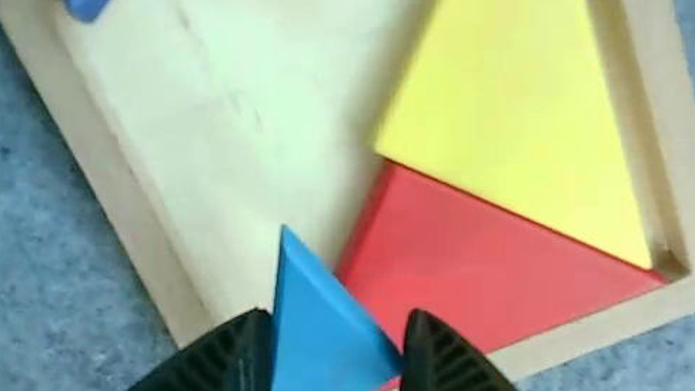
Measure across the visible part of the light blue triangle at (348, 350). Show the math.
True size ≈ 2.2 cm
Edge pixels: (273, 343), (400, 355)
Apparent size = √((400 − 273)² + (355 − 343)²) = 128 px
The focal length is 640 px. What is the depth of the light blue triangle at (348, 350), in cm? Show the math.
Distance from the camera = focal length × true size ÷ apparent size = 640 × 2.2 ÷ 128 = 11.0 cm
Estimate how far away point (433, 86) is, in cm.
12.6
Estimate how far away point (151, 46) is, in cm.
12.9
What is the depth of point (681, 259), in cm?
14.5
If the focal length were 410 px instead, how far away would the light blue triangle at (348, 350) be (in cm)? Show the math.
Distance from the camera = focal length × true size ÷ apparent size = 410 × 2.2 ÷ 128 = 7.0 cm
